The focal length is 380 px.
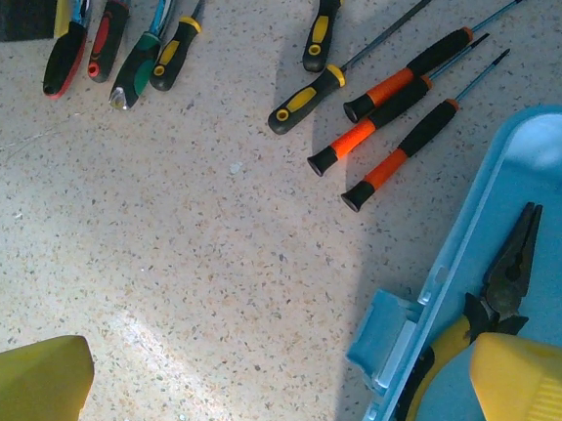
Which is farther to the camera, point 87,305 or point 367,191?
point 87,305

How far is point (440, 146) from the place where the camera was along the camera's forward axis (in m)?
0.252

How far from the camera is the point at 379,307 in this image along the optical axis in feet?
0.764

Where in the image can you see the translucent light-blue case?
[546,159]

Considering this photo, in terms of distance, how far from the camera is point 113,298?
0.910 ft

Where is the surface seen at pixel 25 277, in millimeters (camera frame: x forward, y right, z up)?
(294, -201, -53)

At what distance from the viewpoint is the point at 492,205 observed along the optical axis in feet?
0.772

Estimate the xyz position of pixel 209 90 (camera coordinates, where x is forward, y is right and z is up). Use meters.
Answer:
(0.292, -0.055, 0.092)

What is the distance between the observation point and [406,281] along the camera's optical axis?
242 mm

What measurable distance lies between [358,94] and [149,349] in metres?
0.232

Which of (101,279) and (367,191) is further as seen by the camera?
(101,279)

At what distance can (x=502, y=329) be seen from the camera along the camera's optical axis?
215mm

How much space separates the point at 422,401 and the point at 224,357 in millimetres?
126

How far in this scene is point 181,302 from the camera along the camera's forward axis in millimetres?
267

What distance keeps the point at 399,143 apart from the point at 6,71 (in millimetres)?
342

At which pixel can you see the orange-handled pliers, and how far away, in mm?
(507,273), 221 mm

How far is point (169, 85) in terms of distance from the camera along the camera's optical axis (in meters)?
0.289

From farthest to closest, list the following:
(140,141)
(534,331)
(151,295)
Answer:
(140,141) → (151,295) → (534,331)

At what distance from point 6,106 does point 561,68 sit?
1.400 feet
